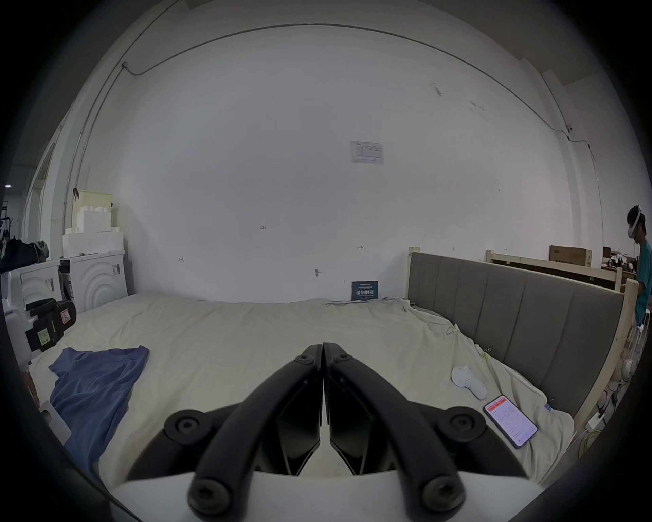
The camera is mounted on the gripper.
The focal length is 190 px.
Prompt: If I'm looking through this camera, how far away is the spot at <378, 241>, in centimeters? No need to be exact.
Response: 120

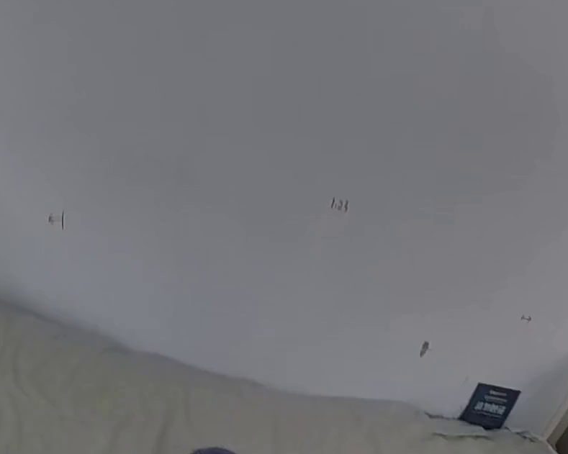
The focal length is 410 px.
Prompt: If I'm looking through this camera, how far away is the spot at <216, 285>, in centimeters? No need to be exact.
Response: 94

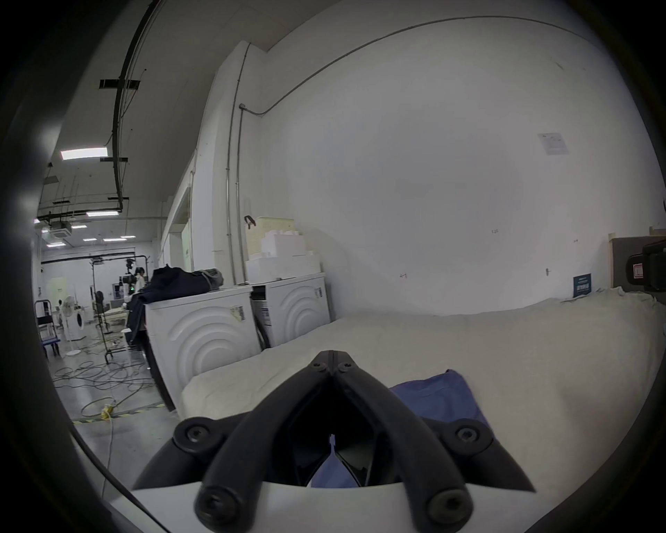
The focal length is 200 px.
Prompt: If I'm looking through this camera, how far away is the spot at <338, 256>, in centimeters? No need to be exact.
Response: 159

